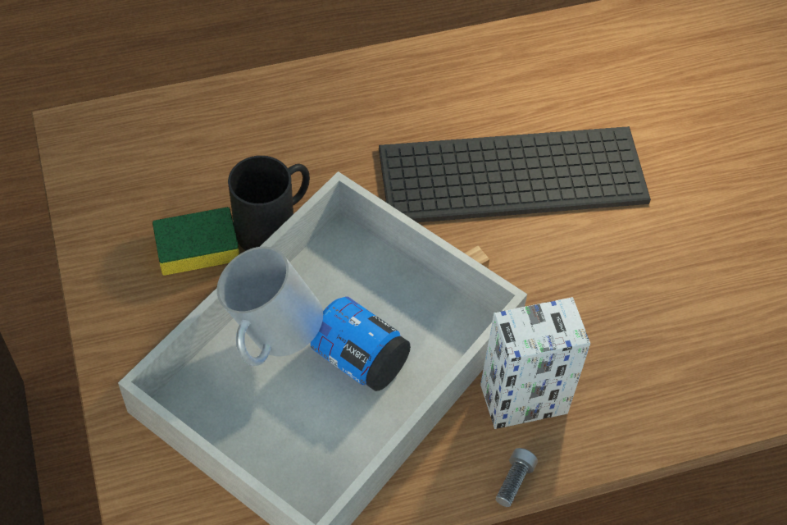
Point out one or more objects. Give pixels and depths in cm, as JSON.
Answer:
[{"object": "keyboard", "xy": [513, 175], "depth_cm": 167.5}, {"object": "mug", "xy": [262, 188], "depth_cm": 161.3}]

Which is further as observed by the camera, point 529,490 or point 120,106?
point 120,106

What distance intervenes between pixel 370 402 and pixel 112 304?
1.173 feet

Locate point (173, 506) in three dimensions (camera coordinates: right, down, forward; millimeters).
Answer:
(-254, 282, 1413)

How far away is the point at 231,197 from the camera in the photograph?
1537 mm

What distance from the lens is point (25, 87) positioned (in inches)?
107.76

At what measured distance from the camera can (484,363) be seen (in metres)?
1.512

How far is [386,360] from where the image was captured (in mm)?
1442

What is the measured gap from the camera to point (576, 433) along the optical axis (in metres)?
1.479

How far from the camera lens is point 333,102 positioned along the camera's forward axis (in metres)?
1.761

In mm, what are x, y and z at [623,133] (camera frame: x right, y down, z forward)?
(324, -182, 1722)

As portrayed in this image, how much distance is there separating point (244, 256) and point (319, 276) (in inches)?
6.76

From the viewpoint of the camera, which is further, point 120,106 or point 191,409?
point 120,106

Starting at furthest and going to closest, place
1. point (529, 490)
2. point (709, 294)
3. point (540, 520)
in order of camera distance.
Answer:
point (540, 520), point (709, 294), point (529, 490)

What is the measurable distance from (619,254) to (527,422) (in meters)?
0.284

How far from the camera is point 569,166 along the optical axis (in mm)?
1685

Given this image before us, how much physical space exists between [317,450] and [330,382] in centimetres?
9.2

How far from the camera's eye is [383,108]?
175.7 centimetres
